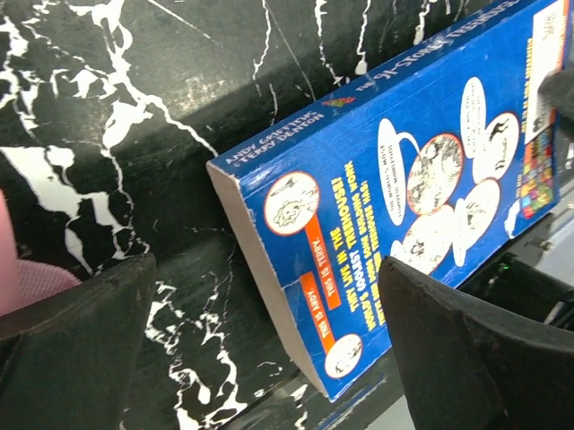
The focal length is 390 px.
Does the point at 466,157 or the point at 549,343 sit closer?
the point at 549,343

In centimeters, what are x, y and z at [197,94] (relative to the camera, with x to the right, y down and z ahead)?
(-3.3, -4.5, 14.3)

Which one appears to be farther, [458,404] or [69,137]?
[69,137]

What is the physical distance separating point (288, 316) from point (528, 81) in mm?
165

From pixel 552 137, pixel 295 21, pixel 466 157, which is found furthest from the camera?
pixel 552 137

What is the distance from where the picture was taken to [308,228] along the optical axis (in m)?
0.145

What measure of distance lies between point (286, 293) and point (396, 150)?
0.072 metres

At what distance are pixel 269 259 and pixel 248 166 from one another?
3.5 centimetres

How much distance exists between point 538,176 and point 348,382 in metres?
0.165

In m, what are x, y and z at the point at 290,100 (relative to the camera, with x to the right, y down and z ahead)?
(0.001, -0.049, 0.169)

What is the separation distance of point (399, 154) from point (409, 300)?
0.221 feet

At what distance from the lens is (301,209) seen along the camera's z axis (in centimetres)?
14.1

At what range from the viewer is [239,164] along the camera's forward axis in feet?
0.429

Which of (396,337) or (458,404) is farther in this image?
(396,337)

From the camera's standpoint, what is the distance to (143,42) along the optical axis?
0.125 meters

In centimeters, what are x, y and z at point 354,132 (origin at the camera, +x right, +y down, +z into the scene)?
(2.5, -3.0, 14.3)

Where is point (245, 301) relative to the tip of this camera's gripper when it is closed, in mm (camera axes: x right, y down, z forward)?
(-13, 26, 52)

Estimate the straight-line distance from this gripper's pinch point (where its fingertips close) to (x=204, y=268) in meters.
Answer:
0.041

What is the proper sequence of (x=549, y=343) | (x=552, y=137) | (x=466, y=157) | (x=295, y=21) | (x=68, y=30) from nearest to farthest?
(x=549, y=343) < (x=68, y=30) < (x=295, y=21) < (x=466, y=157) < (x=552, y=137)

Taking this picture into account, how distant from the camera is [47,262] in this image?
134mm

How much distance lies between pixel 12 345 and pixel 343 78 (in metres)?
0.163

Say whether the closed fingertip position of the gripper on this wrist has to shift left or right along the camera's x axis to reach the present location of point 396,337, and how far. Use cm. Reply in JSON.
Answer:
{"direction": "right", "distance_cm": 4.5}

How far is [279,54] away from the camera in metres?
0.157

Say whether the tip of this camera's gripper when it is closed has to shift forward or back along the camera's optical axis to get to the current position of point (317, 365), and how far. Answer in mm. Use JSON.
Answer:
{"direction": "forward", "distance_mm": 26}

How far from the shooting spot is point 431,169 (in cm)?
17.6

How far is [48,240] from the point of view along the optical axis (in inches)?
5.18

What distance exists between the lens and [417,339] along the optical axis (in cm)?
11.1
